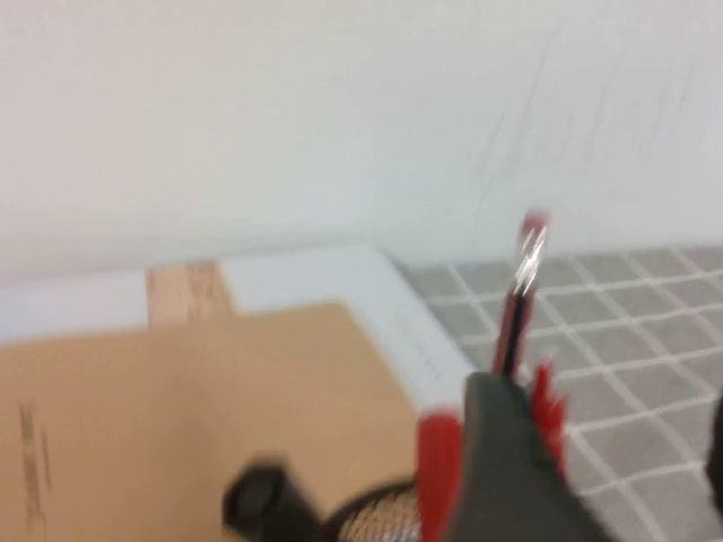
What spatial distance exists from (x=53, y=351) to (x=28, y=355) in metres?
0.012

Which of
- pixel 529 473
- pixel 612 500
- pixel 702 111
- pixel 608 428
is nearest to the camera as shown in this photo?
pixel 529 473

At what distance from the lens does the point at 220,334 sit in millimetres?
393

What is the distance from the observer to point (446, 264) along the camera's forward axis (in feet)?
1.737

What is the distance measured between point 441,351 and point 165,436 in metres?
0.178

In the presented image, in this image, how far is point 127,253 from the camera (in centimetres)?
44.0

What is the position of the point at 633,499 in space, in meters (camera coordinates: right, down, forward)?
(0.140, 0.111, 0.348)

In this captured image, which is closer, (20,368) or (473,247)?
(20,368)

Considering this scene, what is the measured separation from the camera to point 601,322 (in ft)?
1.575

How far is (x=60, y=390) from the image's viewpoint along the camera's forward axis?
0.341m

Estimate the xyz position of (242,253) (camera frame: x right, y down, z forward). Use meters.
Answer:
(-0.076, -0.018, 0.466)

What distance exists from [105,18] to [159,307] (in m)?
0.163

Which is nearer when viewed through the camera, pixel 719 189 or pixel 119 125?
pixel 119 125

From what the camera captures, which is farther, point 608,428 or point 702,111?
point 702,111

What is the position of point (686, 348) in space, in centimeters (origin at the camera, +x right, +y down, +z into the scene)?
(22.3, 4.6, 46.4)

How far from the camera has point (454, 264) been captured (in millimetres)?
530

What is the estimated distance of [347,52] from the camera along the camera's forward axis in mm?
408

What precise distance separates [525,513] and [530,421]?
2.8 centimetres

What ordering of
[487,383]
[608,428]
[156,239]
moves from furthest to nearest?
[156,239] → [608,428] → [487,383]

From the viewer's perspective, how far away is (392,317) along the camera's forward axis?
44.4 cm

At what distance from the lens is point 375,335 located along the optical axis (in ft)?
1.392

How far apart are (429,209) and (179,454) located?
0.256 m

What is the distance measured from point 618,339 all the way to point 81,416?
0.337 metres
